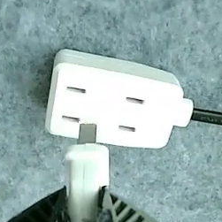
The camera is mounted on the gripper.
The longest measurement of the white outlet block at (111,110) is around 5.7 centimetres.
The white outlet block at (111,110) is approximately 3.2 centimetres in width.
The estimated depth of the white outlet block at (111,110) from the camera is 14.9 centimetres.
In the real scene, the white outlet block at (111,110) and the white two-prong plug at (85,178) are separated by 3.2 centimetres, point to point.
